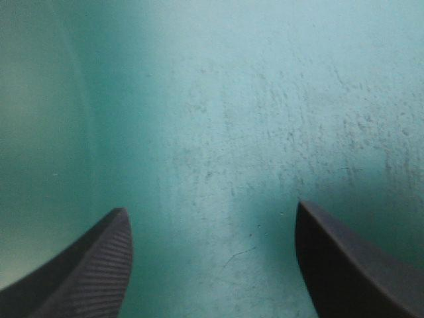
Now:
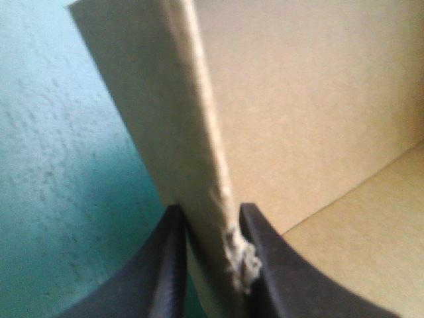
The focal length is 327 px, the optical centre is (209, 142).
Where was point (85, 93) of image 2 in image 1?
[318, 82]
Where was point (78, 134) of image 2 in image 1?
[312, 110]
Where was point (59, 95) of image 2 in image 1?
[301, 81]
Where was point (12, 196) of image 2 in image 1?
[268, 143]
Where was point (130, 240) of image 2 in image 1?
[342, 195]
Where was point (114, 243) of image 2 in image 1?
[331, 194]
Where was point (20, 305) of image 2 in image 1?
[267, 215]
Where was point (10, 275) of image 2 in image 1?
[264, 194]
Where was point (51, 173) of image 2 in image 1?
[292, 134]
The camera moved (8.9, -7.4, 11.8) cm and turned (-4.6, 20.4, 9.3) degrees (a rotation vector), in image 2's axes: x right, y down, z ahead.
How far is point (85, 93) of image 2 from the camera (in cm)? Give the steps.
Match in image 1: (318, 82)
Lens distortion: small
With the camera's turn undone = (318, 82) rotated by (4.6, -20.4, -9.3) degrees = (186, 51)
Shift in x = 186 - 85 = 101 px
Pixels from centre = 186 - 209 = -23 px
Depth = (focal length · move right - pixels from centre · move ahead) / shift = (327 · 8.9 - (-23) · 11.8) / 101 = (2910.3 - (-271.4)) / 101 = 3181.7 / 101 = 31.5 cm
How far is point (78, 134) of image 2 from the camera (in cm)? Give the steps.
Match in image 1: (312, 110)
Lens distortion: small
With the camera's turn undone = (312, 110) rotated by (4.6, -20.4, -9.3) degrees = (185, 79)
Shift in x = 185 - 78 = 107 px
Pixels from centre = 185 - 209 = -24 px
Depth = (focal length · move right - pixels from centre · move ahead) / shift = (327 · 8.9 - (-24) · 11.8) / 107 = (2910.3 - (-283.2)) / 107 = 3193.5 / 107 = 29.8 cm
